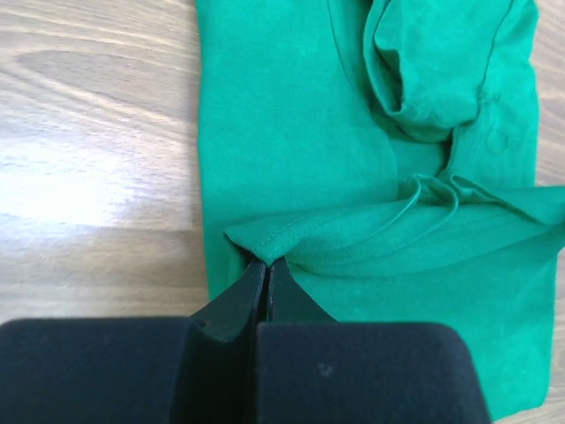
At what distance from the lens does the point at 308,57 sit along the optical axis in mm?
190

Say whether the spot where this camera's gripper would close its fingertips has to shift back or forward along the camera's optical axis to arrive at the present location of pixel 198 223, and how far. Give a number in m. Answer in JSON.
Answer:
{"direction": "forward", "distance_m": 0.020}

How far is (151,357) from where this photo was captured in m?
0.032

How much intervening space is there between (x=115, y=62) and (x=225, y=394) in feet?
0.512

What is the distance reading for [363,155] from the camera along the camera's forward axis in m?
0.202

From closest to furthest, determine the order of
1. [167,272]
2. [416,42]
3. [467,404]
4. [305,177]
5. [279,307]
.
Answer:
[467,404], [279,307], [167,272], [305,177], [416,42]

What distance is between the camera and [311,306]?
87 millimetres

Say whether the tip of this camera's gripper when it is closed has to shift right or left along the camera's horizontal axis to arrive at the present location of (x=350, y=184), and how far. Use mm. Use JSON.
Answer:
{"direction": "right", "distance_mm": 44}

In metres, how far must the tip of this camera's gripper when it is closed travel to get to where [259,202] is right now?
0.038

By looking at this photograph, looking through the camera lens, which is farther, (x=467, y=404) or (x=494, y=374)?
(x=494, y=374)

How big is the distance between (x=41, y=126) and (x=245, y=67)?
0.317 ft

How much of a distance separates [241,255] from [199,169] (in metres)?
0.047

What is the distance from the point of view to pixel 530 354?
0.243 meters

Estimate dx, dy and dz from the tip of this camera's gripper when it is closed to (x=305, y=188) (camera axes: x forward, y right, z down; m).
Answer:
(0.038, 0.018, -0.034)

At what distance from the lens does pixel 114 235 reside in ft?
0.505

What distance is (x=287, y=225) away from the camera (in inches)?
6.46

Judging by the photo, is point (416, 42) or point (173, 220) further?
point (416, 42)

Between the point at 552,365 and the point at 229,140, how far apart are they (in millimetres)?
306

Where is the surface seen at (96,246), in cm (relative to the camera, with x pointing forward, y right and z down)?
(15.1, -8.3, 1.3)

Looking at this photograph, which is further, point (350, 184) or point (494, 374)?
point (494, 374)

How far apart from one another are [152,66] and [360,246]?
13.6 cm

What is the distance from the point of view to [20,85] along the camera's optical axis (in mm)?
142

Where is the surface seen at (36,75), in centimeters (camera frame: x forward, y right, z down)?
(14.4, -10.5, -5.9)

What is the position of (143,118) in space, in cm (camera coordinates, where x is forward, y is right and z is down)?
(16.0, -6.6, -4.5)

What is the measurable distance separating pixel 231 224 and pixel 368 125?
0.333ft

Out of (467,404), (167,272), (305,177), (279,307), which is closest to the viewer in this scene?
(467,404)

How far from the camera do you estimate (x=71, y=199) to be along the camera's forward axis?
147 mm
